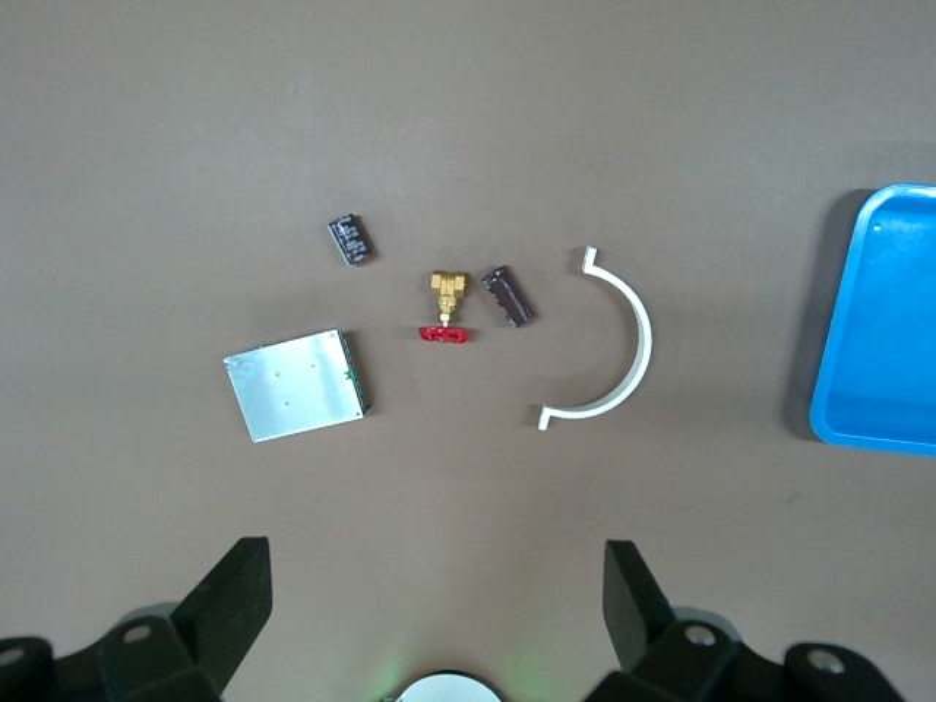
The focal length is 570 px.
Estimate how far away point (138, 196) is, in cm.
60.4
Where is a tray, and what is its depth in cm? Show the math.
Location: (875, 386)
Edges: (873, 196), (873, 448)
Size in pixels = 448 − 196 = 252 px
Physical size ≈ 25.4 cm
Distance = focal length × physical size ÷ size in pixels = 570 × 25.4 ÷ 252 = 57.5 cm
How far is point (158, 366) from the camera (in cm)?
64.5
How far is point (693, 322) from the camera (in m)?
0.597
